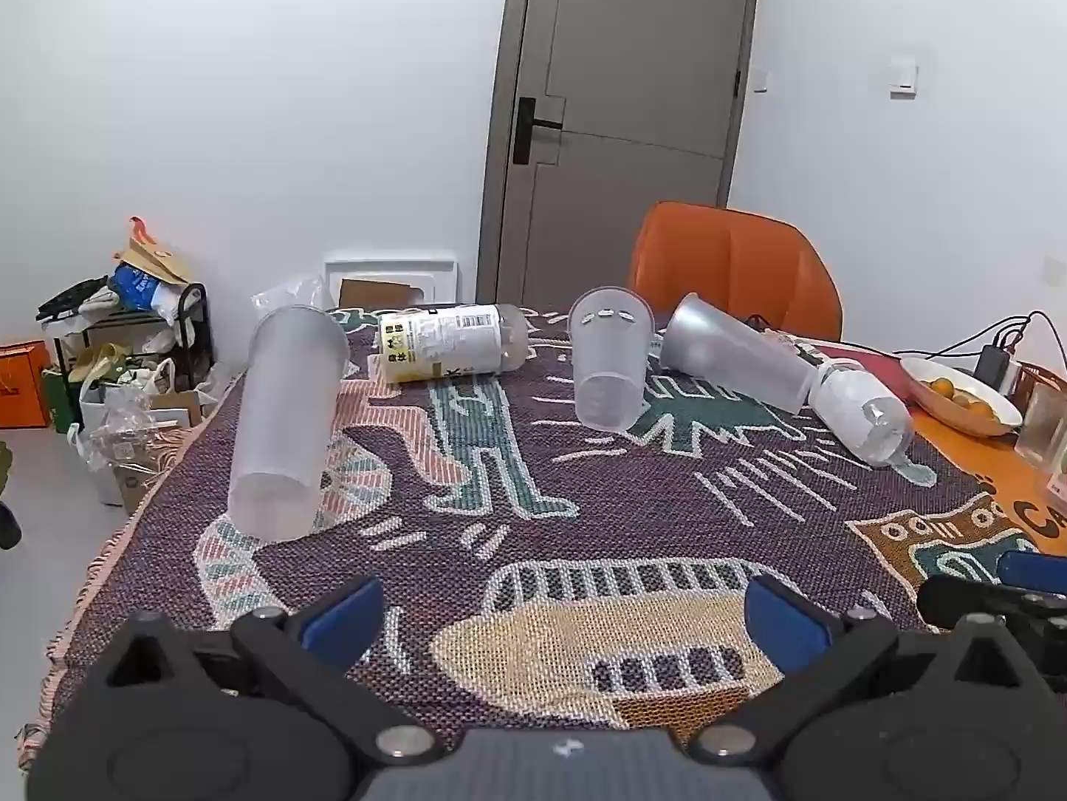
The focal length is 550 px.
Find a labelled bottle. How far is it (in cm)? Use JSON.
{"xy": [451, 341], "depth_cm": 46.0}
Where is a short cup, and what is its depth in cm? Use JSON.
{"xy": [610, 359], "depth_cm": 44.1}
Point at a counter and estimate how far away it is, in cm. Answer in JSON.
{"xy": [647, 503], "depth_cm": 37.1}
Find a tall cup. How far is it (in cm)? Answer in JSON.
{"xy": [285, 422], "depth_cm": 30.7}
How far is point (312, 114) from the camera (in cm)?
142.4
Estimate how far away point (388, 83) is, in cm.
143.4
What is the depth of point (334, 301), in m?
1.736
